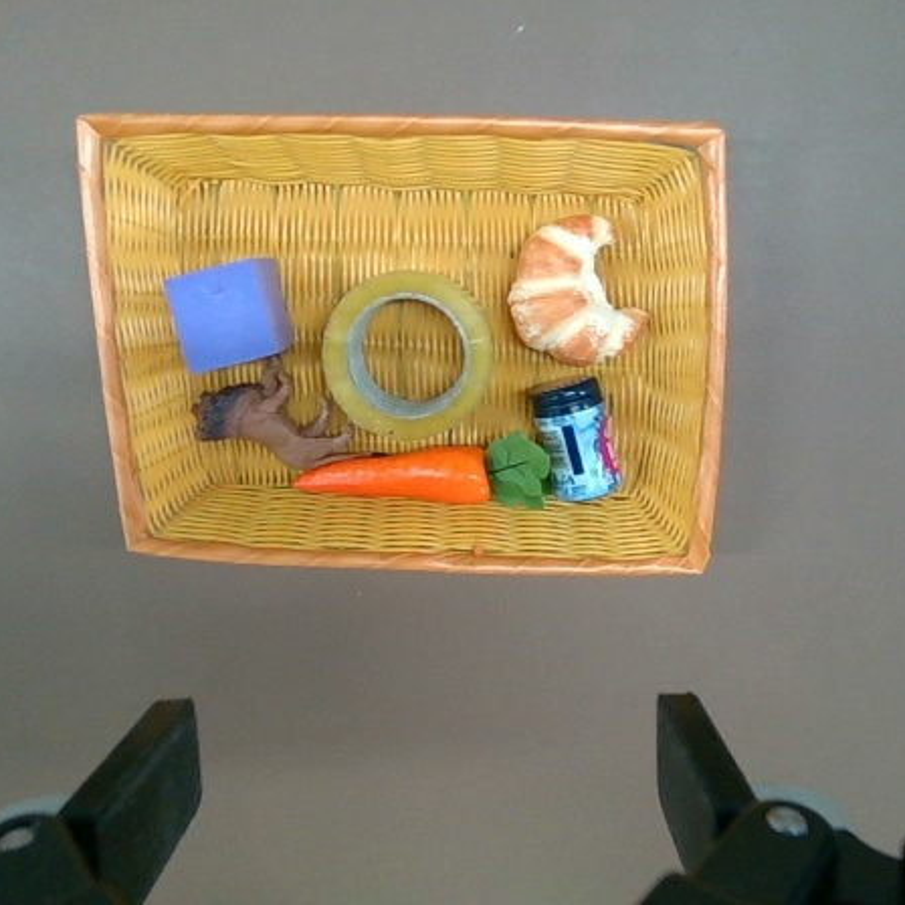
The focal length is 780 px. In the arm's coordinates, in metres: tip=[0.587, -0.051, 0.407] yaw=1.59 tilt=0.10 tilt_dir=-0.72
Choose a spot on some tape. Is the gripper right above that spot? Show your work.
Tape: at (384, 415)
Spot straight below the gripper: (497, 402)
Offset right in the image ≈ -0.074 m
Offset up in the image ≈ -0.004 m
Image right, in the arm's axes = (cos(yaw), sin(yaw)) = (cos(1.59), sin(1.59)) = (-0.019, 1.000)
Image up, in the arm's axes = (-sin(yaw), cos(yaw)) = (-1.000, -0.019)
Move = offset right * image right + offset up * image up = -0.074 * (-0.019, 1.000) + (-0.004) * (-1.000, -0.019) = (0.005, -0.074) m
Target = tip + move = (0.587, -0.051) + (0.005, -0.074) = (0.592, -0.125) m
Distance to move = sqrt(0.005^2 + (-0.074)^2) = 0.074 m
Lined up (within 0.02 m)? 0.074 >= 0.02, so no
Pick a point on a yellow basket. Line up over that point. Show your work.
Yellow basket: at (352, 198)
Spot straight below the gripper: (497, 402)
Offset right in the image ≈ -0.096 m
Offset up in the image ≈ 0.141 m
Image right, in the arm's axes = (cos(yaw), sin(yaw)) = (cos(1.59), sin(1.59)) = (-0.019, 1.000)
Image up, in the arm's axes = (-sin(yaw), cos(yaw)) = (-1.000, -0.019)
Move = offset right * image right + offset up * image up = -0.096 * (-0.019, 1.000) + 0.141 * (-1.000, -0.019) = (-0.139, -0.099) m
Target = tip + move = (0.587, -0.051) + (-0.139, -0.099) = (0.448, -0.150) m
Distance to move = sqrt((-0.139)^2 + (-0.099)^2) = 0.171 m
Lined up already (within 0.02 m)? 0.171 >= 0.02, so no
